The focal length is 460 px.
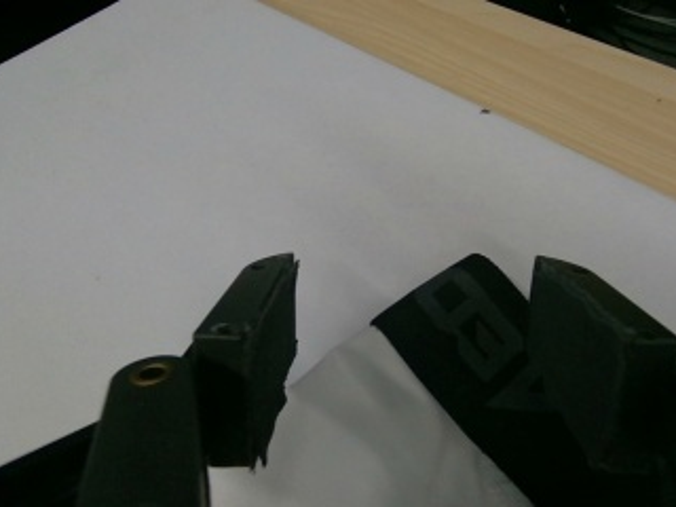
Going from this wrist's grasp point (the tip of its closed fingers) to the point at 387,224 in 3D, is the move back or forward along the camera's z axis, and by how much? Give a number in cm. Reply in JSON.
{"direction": "forward", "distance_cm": 3.7}

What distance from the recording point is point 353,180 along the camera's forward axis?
6.36 inches

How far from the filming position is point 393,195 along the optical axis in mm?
155

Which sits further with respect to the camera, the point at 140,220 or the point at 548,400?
the point at 140,220

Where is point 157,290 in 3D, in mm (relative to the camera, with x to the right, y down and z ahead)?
(-56, 12, 147)

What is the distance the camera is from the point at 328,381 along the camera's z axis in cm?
12.3

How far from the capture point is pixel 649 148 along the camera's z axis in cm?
17.9

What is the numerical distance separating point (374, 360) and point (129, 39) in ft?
0.68

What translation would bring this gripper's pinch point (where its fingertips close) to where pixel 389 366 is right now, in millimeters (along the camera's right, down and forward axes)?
(-2, 23, 10)

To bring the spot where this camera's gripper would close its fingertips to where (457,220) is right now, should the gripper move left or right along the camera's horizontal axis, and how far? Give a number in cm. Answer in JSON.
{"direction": "right", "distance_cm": 2.3}

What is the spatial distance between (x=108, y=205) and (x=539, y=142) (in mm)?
157

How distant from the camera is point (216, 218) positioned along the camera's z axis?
0.526 ft

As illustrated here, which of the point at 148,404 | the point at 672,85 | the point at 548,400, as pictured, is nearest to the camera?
the point at 148,404

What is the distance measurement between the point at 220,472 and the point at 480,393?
2.50 inches

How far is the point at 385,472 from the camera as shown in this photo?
108 mm

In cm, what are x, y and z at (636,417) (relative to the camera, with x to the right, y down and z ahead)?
(4.4, 2.4, 6.4)

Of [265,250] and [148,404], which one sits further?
[265,250]

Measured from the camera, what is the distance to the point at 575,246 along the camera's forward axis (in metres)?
0.14

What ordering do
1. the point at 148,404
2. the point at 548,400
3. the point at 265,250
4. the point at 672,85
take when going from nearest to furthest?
1. the point at 148,404
2. the point at 548,400
3. the point at 265,250
4. the point at 672,85

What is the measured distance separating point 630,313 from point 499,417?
0.05 meters

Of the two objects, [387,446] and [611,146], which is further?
[611,146]

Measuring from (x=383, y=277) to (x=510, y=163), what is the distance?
0.206 ft

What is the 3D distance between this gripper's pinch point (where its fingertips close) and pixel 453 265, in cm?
2.1

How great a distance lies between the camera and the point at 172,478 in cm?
4.8

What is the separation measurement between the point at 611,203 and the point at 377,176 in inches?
3.04

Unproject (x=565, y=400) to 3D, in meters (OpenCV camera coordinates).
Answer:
(0.041, 0.026, 0.079)

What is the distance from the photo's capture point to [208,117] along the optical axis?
0.19 meters
